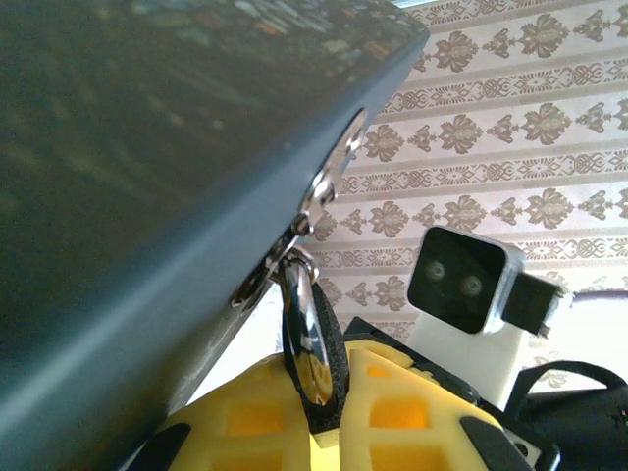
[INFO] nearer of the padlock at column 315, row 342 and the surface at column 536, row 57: the padlock at column 315, row 342
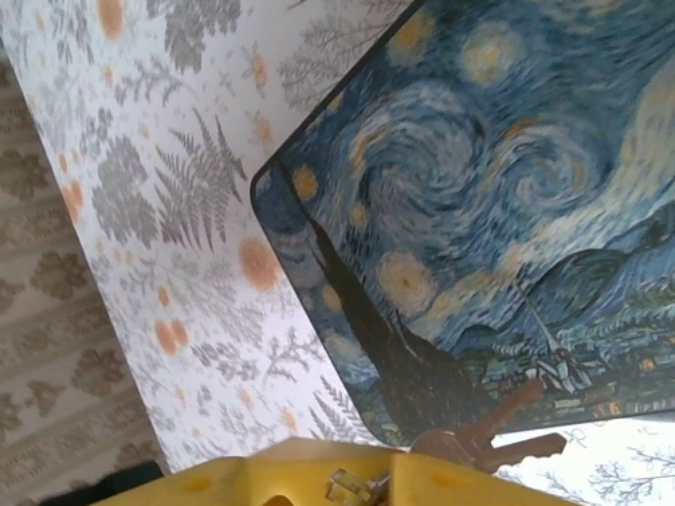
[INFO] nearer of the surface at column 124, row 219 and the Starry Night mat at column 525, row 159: the Starry Night mat at column 525, row 159
